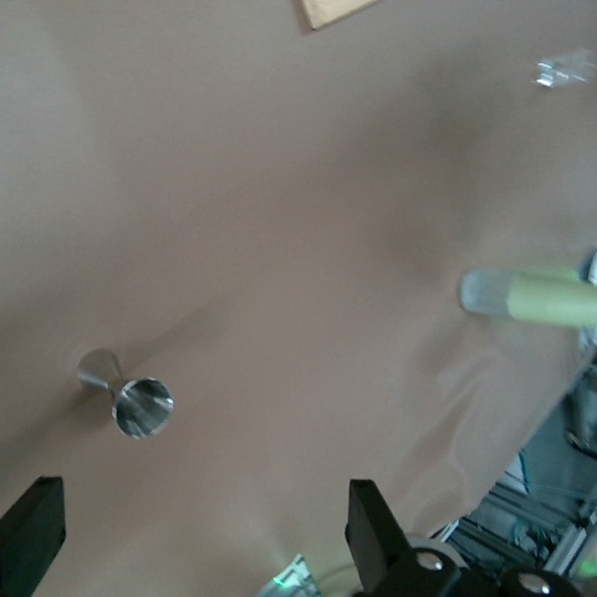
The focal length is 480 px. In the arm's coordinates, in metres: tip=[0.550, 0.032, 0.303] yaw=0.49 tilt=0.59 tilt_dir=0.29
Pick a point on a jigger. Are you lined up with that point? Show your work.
Jigger: pixel (131, 396)
Spot straight below the gripper: (31, 319)
Error right in the image ~ 0.052 m
Error up in the image ~ -0.051 m
Image right, in the arm's axes = (cos(yaw), sin(yaw)) = (cos(0.49), sin(0.49)) = (0.882, 0.471)
Image up, in the arm's axes = (-sin(yaw), cos(yaw)) = (-0.471, 0.882)
Move = error right * image right + error up * image up = 0.052 * (0.882, 0.471) + (-0.051) * (-0.471, 0.882) = (0.070, -0.020) m
Target = tip + move = (0.550, 0.032) + (0.070, -0.020) = (0.620, 0.012) m
Length of the move = sqrt(0.070**2 + (-0.020)**2) = 0.073 m
Lined up (within 0.02 m)? 0.073 >= 0.02, so no
